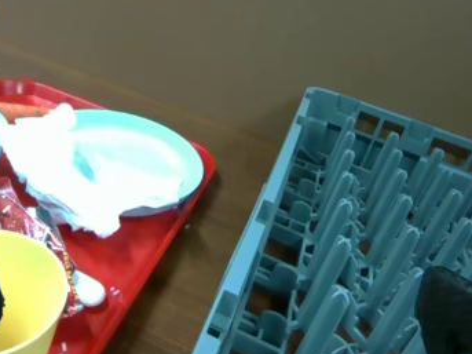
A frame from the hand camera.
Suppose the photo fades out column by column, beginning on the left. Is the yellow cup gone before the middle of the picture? yes
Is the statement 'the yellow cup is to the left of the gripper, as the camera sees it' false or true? true
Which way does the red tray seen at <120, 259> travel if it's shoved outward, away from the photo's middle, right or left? left
